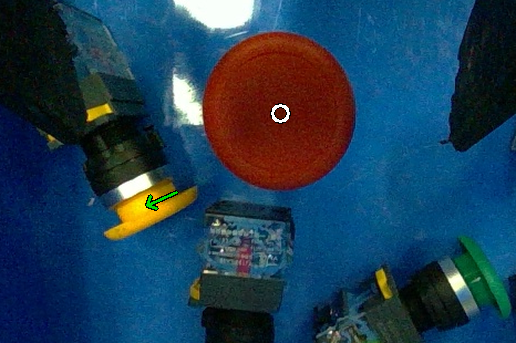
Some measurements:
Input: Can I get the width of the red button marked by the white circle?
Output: 1.5 in
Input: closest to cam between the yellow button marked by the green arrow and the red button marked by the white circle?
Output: the red button
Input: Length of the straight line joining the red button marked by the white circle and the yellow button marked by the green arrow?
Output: 3.0 in
